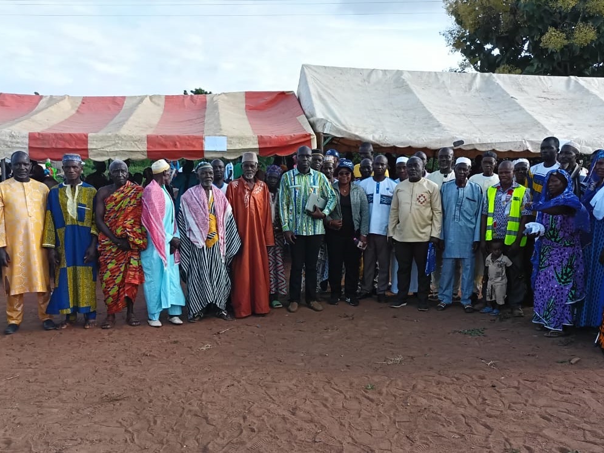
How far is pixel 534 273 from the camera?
18.5 feet

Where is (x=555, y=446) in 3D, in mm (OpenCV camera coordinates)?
(1574, 1365, 3090)

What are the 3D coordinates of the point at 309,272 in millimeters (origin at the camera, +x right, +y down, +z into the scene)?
(102, 582, 6421)

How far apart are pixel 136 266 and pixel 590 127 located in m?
9.17

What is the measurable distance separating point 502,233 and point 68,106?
810cm

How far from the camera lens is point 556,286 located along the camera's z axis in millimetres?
5219

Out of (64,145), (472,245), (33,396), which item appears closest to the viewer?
(33,396)

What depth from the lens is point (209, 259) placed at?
593 cm

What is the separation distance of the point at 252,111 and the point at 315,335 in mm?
5658

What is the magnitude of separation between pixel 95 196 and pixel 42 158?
9.26 ft

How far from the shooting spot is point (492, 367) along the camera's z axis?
14.6 ft

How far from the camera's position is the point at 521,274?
588 cm

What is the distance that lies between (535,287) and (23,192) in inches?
223

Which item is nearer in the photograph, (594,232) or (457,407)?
(457,407)

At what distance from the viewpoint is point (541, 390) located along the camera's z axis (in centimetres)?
395

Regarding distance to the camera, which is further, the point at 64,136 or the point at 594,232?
the point at 64,136

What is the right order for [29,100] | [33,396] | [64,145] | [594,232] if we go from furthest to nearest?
1. [29,100]
2. [64,145]
3. [594,232]
4. [33,396]

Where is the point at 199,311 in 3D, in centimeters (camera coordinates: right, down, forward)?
(-122, 101, 602)

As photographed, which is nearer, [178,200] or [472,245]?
[472,245]

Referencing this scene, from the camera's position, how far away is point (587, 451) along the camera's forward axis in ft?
9.92

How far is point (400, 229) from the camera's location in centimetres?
630

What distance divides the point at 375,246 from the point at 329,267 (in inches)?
26.5

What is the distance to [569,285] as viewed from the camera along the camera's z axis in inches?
204
